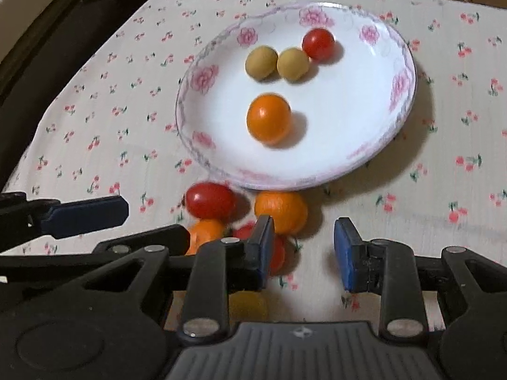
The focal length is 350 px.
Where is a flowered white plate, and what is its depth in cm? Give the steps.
Location: (352, 103)
Edges: (180, 136), (412, 57)
Size in the image = √((412 - 180)² + (136 - 57)²) = 245 px
True size ≈ 18.1 cm
Distance = focal length · true size / size in the image = 350 · 18.1 / 245 = 25.9 cm
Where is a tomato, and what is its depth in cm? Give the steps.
Location: (207, 200)
Edges: (185, 198), (235, 202)
Size in the image = √((235 - 185)² + (202 - 198)²) = 50 px
True size ≈ 3.5 cm
Distance = focal length · true size / size in the image = 350 · 3.5 / 50 = 24.5 cm
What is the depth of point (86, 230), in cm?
15.8
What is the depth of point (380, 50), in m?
0.271
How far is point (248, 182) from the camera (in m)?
0.214
